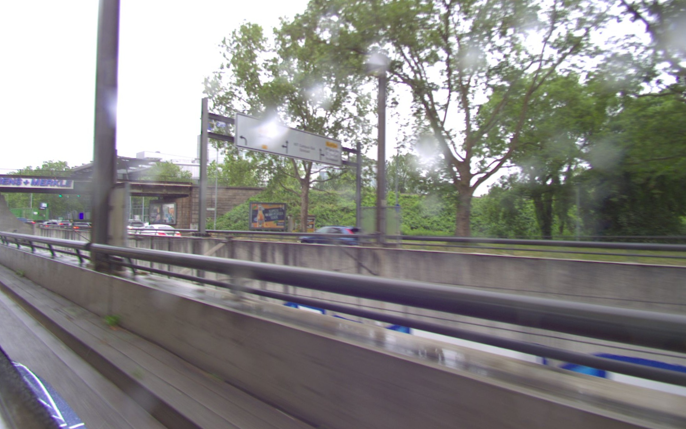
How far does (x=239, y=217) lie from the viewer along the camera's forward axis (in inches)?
1671

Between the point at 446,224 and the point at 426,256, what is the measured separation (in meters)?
39.2

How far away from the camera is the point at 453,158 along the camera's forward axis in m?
24.7

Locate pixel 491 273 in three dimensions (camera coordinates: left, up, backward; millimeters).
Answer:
(-3732, -1451, -9230)

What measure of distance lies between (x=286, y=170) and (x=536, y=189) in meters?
22.5

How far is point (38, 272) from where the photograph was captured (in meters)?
7.43

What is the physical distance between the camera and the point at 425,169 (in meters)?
28.1

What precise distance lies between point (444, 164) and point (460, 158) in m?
3.69

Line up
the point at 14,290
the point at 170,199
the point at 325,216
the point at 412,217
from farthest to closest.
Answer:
the point at 170,199
the point at 412,217
the point at 325,216
the point at 14,290

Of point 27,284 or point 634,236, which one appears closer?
point 27,284

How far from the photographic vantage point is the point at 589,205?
3068 centimetres

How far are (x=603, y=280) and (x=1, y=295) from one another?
40.7 ft

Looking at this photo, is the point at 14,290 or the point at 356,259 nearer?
the point at 14,290

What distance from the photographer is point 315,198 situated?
4907 centimetres

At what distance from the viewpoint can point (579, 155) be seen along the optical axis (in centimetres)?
2405

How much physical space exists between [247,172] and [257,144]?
18.4 m

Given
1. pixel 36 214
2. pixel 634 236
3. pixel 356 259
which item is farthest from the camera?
pixel 36 214

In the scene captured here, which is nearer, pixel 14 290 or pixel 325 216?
pixel 14 290

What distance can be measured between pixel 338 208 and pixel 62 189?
33341mm

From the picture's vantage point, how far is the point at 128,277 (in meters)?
24.4

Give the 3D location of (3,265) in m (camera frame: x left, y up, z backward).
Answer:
(9.83, -1.43, -10.37)

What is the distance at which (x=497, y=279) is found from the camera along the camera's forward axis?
9.13 meters

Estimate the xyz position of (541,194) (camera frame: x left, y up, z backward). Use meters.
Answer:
(-18.43, 1.77, -34.32)
